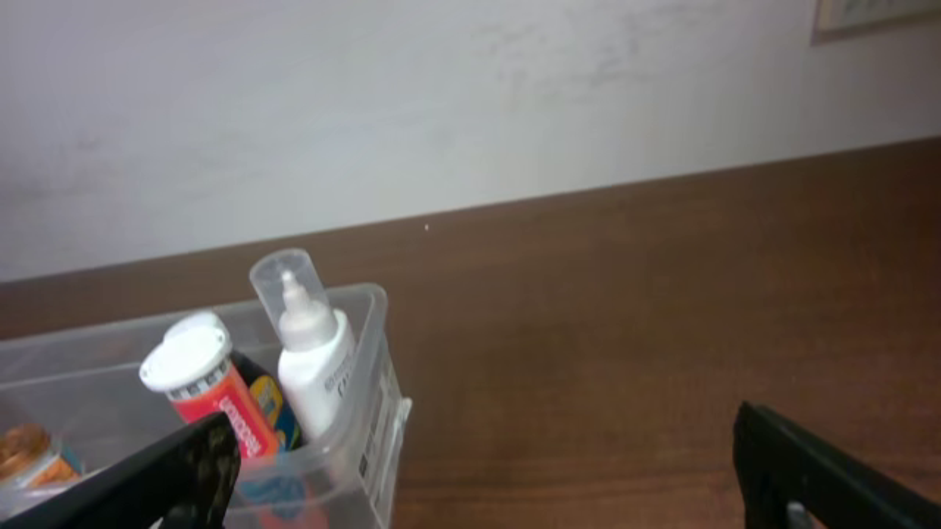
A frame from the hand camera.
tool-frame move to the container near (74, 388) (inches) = left by 11.3; down by 6.1; forward by 7.9
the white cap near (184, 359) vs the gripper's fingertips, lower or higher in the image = higher
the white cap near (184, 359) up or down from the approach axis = down
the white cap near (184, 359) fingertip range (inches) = 6.1
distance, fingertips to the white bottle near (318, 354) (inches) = 6.5
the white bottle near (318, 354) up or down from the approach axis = down
